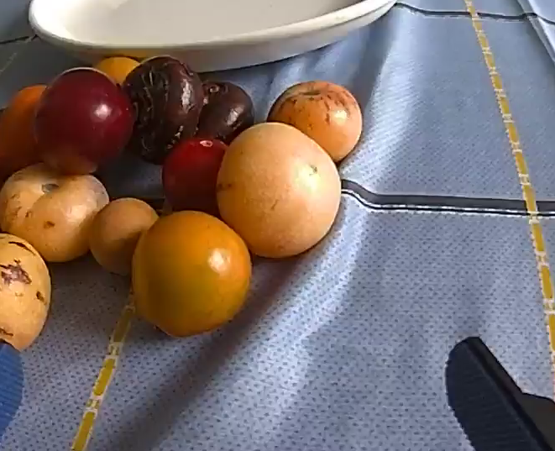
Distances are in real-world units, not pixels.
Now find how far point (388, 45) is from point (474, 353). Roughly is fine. About 0.22 meters
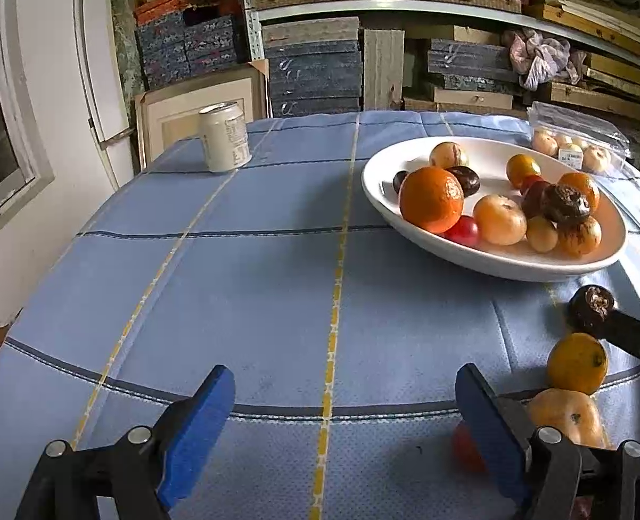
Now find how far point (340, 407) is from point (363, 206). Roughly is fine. About 0.20 meters
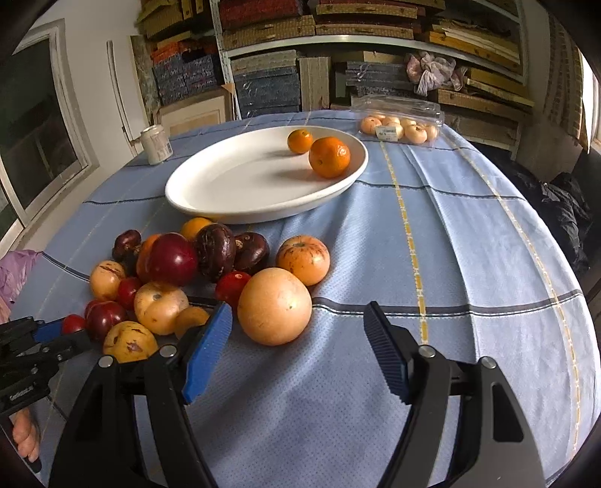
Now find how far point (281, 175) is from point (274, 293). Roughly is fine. About 0.20 meters
